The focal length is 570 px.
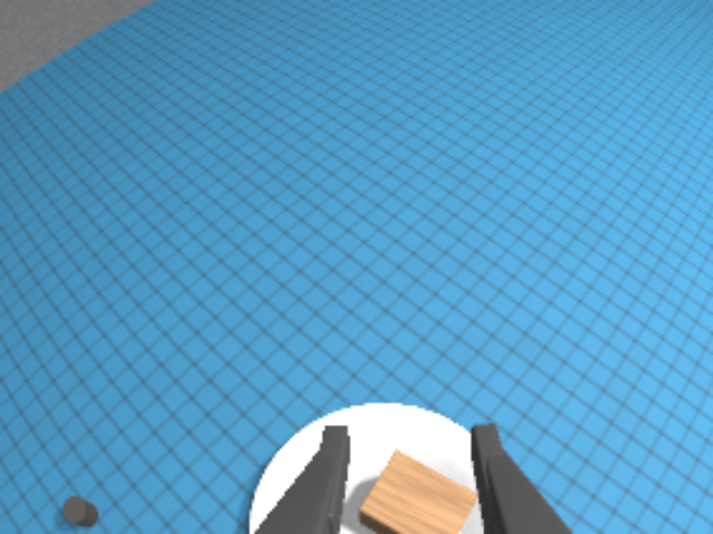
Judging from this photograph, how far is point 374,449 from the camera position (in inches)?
17.82

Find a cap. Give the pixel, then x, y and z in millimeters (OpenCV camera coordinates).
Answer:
[79,512], at (-235, 198, 403)

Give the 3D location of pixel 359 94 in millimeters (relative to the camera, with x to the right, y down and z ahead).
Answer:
(0, -227, 725)

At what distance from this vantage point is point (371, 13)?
33.40 inches

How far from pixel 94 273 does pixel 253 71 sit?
36.2cm

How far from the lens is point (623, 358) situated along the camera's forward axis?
502mm

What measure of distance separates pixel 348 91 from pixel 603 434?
52.2 cm

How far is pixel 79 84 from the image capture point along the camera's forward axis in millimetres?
764

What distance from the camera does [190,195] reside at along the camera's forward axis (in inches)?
24.65

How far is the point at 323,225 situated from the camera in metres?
0.598

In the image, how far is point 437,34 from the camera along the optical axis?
0.814 meters

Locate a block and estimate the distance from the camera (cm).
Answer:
(416, 507), 36.7 cm

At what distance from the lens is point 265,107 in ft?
2.336

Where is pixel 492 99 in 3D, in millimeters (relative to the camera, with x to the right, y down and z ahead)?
(178, -226, 721)
